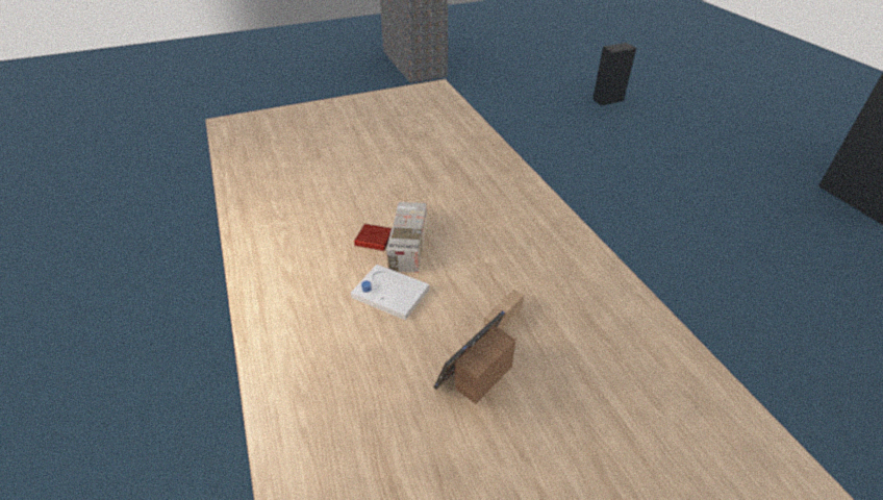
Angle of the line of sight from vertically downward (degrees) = 49
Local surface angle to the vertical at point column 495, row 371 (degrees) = 0
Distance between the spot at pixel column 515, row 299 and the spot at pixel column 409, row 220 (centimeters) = 31.3
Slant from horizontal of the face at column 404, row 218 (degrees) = 0
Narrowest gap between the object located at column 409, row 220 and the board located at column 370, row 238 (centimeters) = 0.9
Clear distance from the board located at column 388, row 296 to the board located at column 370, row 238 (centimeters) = 6.1
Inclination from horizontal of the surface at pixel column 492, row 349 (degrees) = 0
